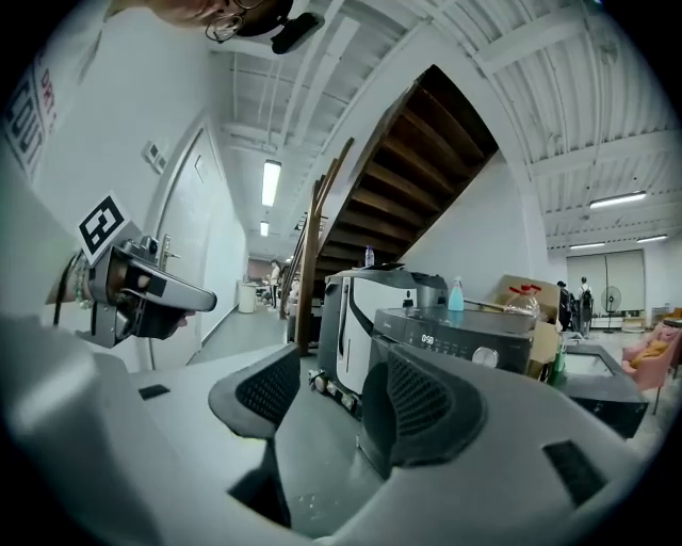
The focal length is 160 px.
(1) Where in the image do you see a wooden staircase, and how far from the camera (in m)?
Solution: [427, 160], 1.35m
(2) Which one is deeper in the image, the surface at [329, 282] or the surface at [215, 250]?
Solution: surface at [215, 250]
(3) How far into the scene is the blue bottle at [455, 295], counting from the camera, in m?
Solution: 0.75
